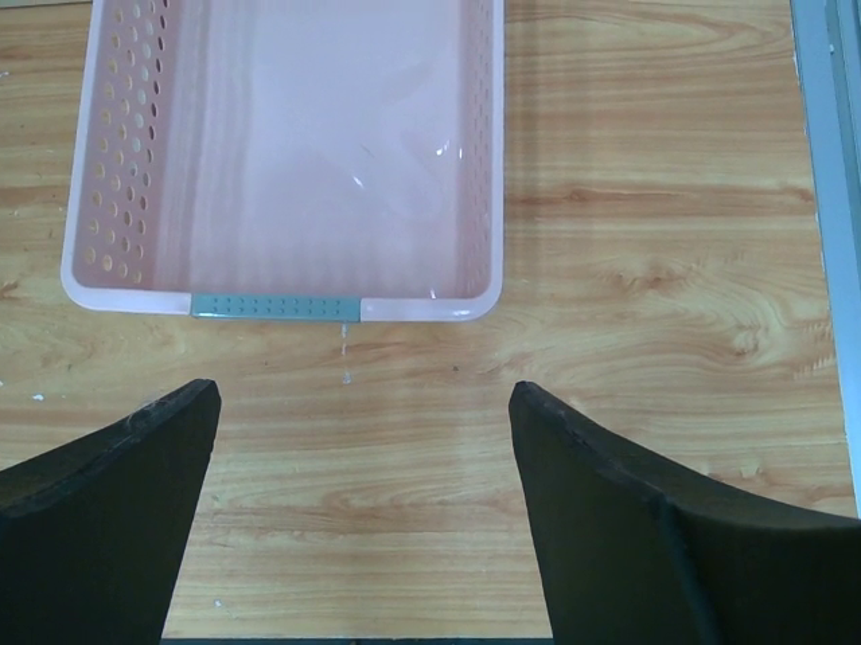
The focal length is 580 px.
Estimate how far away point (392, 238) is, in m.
0.355
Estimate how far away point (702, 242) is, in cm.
35.2
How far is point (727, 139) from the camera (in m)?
0.361
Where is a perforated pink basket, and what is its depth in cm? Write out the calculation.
Pixel: (280, 307)
Edges: (76, 160), (502, 160)
Size in pixels = 502 - 76 = 426 px
Actual size ~ 20.7 cm
Distance from the camera = focal length * actual size / size in pixels = 580 * 20.7 / 426 = 28.2 cm
